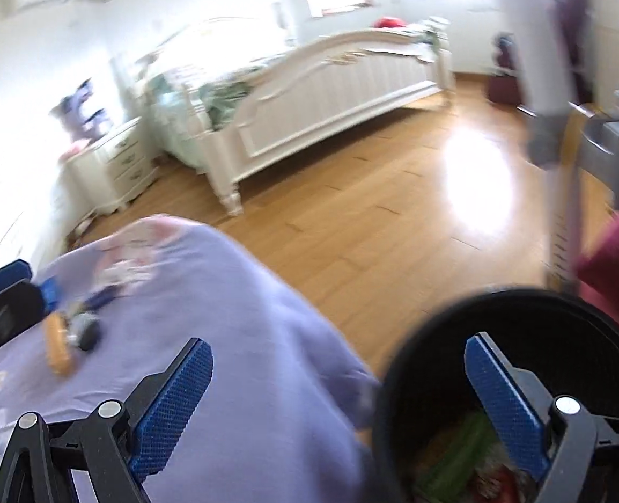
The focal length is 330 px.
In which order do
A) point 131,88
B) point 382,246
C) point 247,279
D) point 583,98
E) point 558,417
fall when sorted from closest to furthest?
point 558,417 < point 247,279 < point 382,246 < point 583,98 < point 131,88

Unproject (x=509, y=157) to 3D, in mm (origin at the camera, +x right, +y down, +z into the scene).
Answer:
(980, -470, 1371)

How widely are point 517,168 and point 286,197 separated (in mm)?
1132

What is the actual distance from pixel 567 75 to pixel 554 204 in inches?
7.75

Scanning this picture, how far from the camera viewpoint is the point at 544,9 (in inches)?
9.75

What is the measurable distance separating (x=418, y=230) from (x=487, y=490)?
36.64 inches

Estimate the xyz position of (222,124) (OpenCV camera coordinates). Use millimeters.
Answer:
(-411, -586, 1421)

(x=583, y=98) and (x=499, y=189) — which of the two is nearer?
(x=499, y=189)

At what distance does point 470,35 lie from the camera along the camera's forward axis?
2401 mm

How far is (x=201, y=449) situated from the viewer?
0.492ft

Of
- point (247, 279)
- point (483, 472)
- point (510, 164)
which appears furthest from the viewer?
point (510, 164)

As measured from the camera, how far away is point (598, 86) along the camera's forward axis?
1307 millimetres

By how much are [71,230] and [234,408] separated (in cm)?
280.2

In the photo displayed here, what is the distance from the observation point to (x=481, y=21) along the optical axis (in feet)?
7.248

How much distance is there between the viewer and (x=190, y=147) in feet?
5.691

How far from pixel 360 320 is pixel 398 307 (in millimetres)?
111

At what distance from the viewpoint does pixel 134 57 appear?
2.542 m

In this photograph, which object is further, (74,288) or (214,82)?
(214,82)

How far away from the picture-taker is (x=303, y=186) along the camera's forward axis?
165.5cm

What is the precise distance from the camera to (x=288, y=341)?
203 mm

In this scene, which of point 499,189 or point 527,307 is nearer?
point 527,307

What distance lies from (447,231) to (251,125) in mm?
1032

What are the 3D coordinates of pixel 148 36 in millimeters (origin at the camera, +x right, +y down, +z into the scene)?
(-1683, -2141, 2524)
